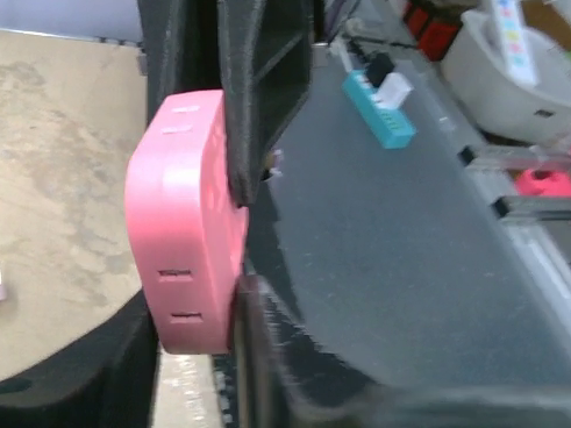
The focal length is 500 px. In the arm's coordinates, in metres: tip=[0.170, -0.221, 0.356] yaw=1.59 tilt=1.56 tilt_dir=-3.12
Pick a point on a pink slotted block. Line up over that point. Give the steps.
Pink slotted block: pixel (186, 223)
Spot straight below the gripper: (206, 284)
Error right in the picture ~ -0.012 m
Error up in the picture ~ -0.016 m (measured parallel to the ground, though from here the point appears above the landing spot)
Picture right, in the arm's axes = (cos(yaw), sin(yaw)) = (cos(1.59), sin(1.59)) = (-0.019, 1.000)
Picture up, in the arm's axes = (-sin(yaw), cos(yaw)) = (-1.000, -0.019)
Move = error right * picture right + error up * picture up = -0.012 * (-0.019, 1.000) + (-0.016) * (-1.000, -0.019) = (0.016, -0.012) m
Goal = tip + move = (0.170, -0.221) + (0.016, -0.012) = (0.186, -0.233) m
Distance to move = sqrt(0.016**2 + (-0.012)**2) = 0.02000 m
Lined up before moving (within 0.02 m)? 0.02000 >= 0.02, so no
